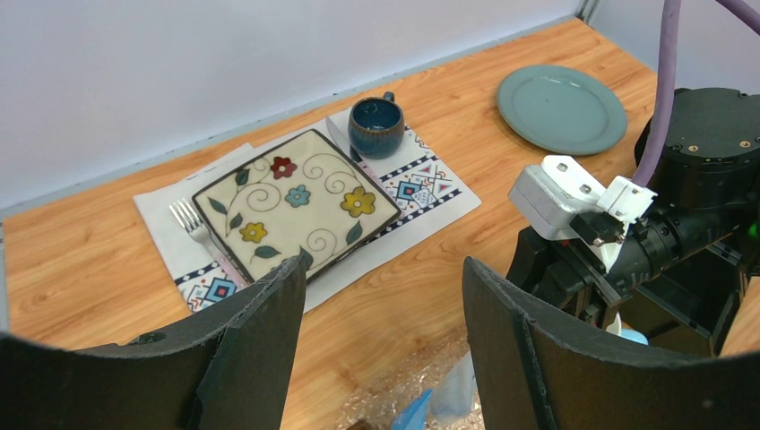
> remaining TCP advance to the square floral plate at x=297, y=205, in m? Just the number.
0.275
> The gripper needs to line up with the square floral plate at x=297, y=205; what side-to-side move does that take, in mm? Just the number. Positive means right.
-125
